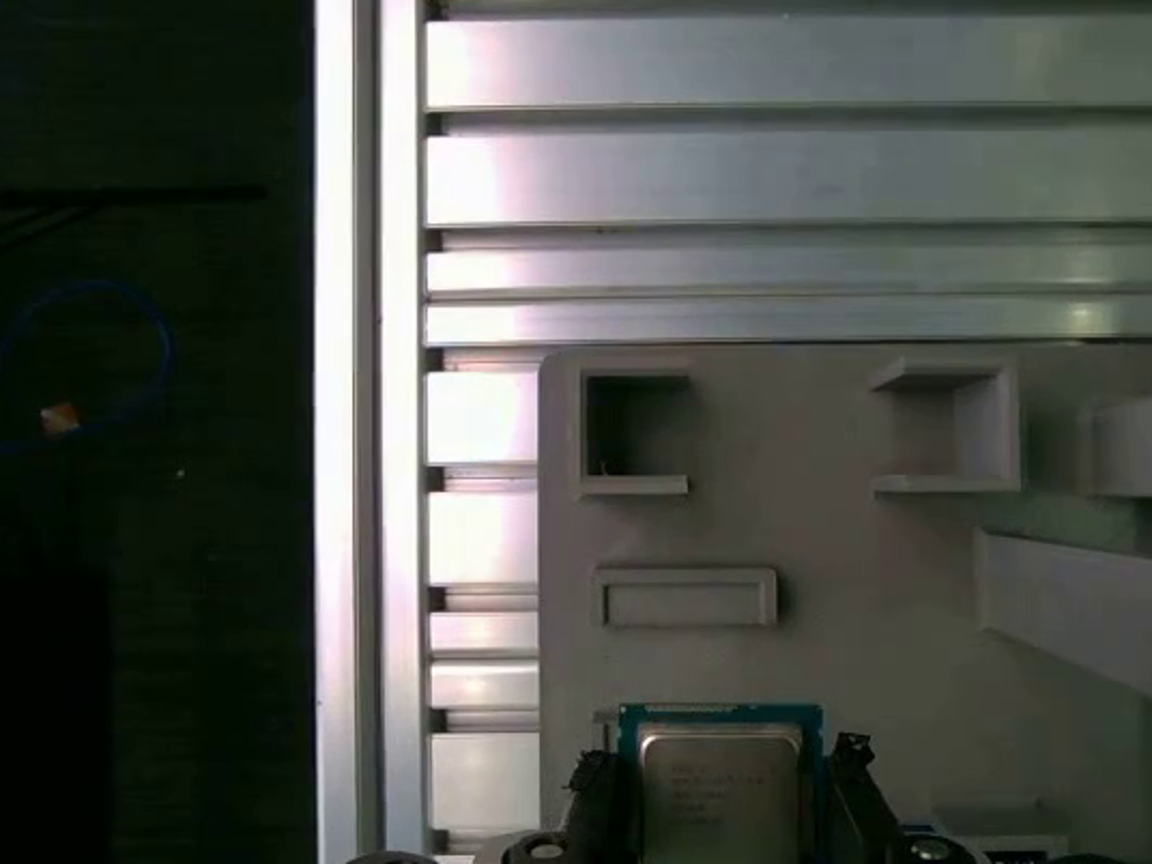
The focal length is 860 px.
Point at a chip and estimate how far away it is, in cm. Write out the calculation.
Position in the image: (723, 772)
Opposite edges: (639, 805), (813, 805)
Size in pixels = 813 − 639 = 174 px
Real size ≈ 3.1 cm
Distance from the camera = focal length × real size / size in pixels = 860 × 3.1 / 174 = 15.3 cm
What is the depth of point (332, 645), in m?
0.282
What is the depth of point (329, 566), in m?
0.282
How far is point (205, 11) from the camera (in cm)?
115.9
